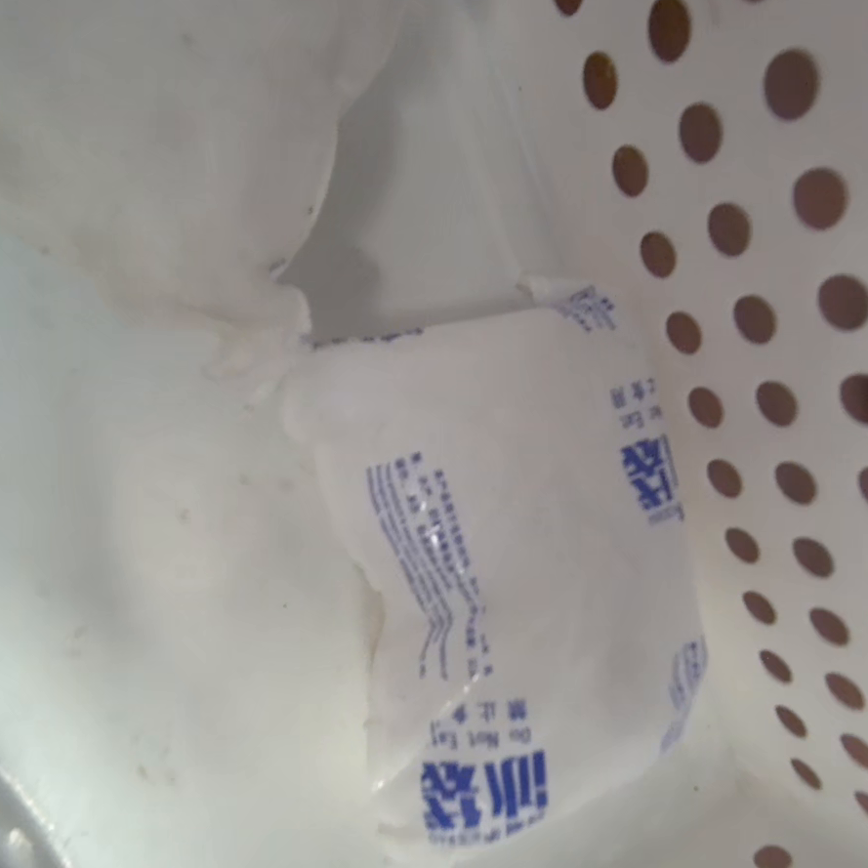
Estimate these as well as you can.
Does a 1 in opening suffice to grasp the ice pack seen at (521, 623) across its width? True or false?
false
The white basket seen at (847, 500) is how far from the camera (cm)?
11.2 cm
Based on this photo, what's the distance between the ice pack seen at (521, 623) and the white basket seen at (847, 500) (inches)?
2.3 in
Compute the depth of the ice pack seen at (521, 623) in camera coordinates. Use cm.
11.6 cm
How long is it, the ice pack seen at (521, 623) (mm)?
85 mm
